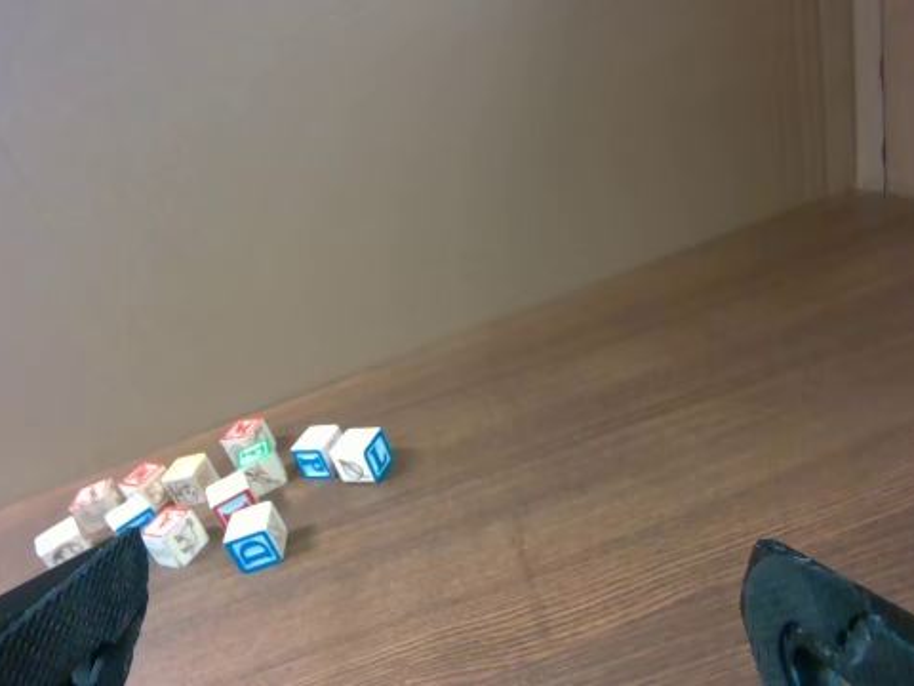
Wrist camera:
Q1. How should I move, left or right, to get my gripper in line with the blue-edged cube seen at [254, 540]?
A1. Left, that's it.

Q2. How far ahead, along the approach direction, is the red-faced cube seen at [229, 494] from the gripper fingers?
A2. I'd say 0.290 meters.

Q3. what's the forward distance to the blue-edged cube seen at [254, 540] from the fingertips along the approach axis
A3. Around 0.239 meters to go.

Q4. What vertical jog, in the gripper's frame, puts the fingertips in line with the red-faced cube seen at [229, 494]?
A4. The TCP, moving up or down in the gripper's frame to center on the red-faced cube seen at [229, 494], needs to go 0.217 meters down.

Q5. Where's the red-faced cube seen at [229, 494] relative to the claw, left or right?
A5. Left, that's it.

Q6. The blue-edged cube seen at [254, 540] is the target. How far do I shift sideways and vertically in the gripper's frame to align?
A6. The gripper should go 0.126 meters left and 0.213 meters down.

